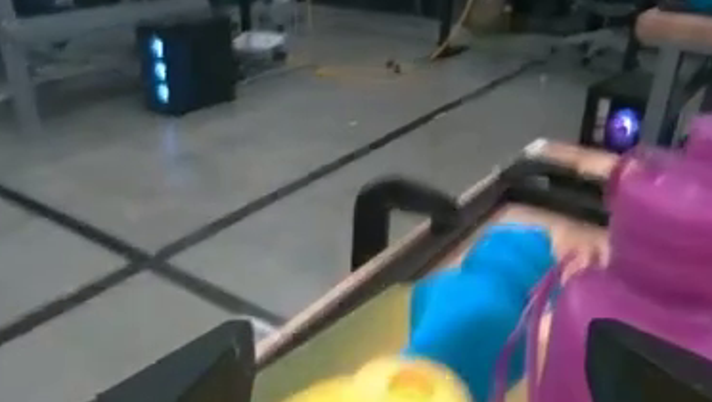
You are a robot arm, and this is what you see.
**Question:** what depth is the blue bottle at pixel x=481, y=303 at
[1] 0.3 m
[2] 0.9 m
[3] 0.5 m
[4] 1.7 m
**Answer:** [1]

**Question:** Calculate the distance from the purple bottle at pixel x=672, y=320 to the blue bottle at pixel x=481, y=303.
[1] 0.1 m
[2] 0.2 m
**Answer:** [1]

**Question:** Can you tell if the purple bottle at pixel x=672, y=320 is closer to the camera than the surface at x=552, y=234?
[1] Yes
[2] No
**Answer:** [1]

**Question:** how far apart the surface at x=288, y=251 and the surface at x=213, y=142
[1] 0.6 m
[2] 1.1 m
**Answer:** [2]

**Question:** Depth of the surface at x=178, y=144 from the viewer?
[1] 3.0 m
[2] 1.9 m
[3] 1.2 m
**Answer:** [1]

